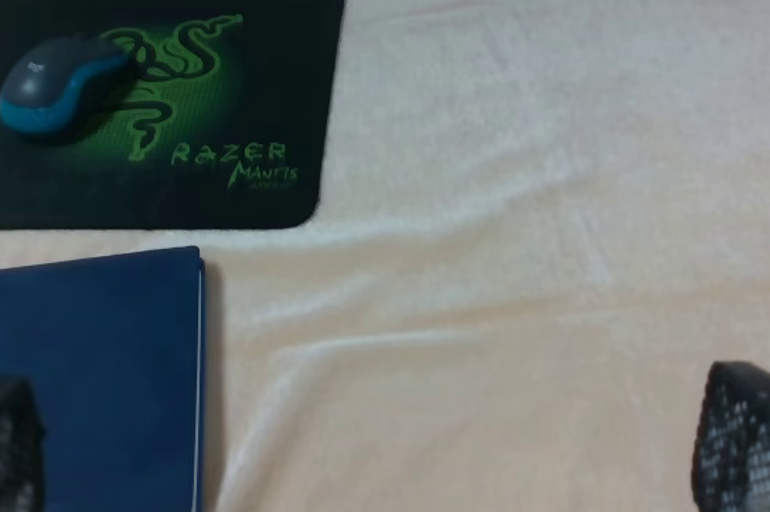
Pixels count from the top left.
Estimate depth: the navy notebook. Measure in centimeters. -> The camera is 43.1 cm from the navy notebook.
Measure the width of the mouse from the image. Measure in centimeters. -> I'd estimate 5.5 cm.
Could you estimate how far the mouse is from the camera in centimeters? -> About 54.6 cm.
